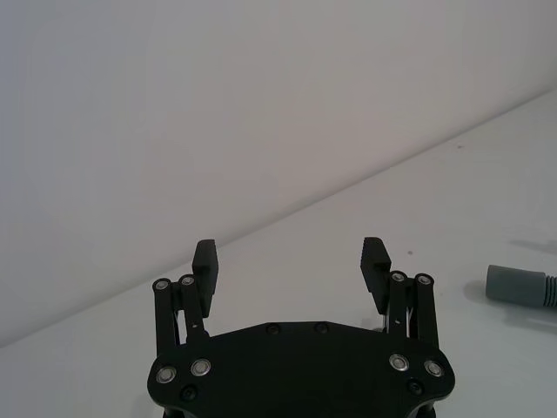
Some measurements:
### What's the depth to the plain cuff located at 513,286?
27.5 centimetres

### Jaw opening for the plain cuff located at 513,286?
2.7 centimetres

